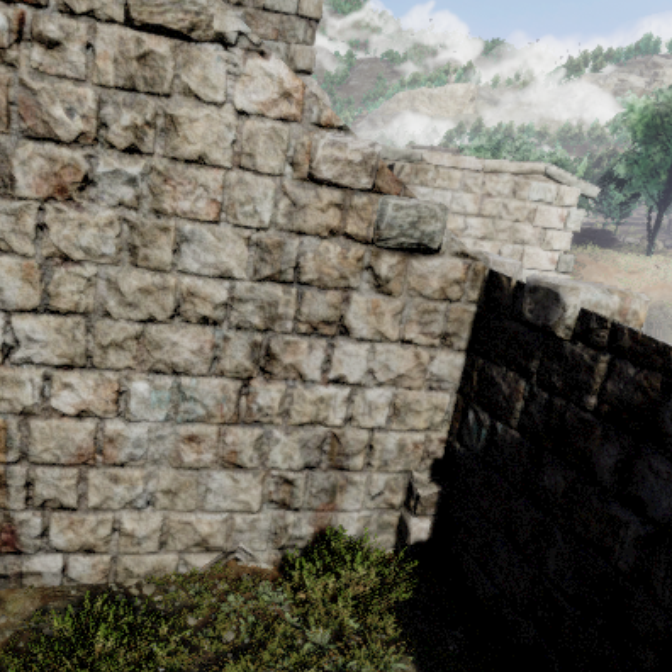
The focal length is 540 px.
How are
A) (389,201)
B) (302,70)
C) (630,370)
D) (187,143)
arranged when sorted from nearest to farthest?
(630,370) → (187,143) → (389,201) → (302,70)

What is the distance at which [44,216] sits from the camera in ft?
13.8

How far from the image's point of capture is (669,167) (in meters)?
42.5

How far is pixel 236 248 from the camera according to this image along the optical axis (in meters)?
4.85

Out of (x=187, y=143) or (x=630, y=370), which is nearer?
(x=630, y=370)

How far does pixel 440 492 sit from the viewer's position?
6069mm

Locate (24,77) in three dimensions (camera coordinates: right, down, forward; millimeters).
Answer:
(-2433, -2023, 3925)

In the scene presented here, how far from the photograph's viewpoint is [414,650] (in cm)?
490

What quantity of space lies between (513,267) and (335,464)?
9.23ft

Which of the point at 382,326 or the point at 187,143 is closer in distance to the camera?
the point at 187,143

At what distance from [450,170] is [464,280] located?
19.5ft

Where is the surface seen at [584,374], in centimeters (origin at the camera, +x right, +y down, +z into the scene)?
(188, 30, 456)

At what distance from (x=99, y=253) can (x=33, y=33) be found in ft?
5.69

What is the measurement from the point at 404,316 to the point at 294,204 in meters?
1.61

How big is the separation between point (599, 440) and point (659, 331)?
36.8 m

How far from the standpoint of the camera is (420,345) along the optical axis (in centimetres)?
579

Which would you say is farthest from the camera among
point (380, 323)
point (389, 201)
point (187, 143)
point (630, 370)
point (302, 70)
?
point (302, 70)

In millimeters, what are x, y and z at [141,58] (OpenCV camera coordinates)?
(-1583, -2244, 4210)

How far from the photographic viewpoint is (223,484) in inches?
211

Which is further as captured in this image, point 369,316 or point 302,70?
point 302,70

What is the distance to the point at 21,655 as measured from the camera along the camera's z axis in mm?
4044

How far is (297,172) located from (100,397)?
272 cm

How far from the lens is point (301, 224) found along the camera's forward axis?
5016 mm
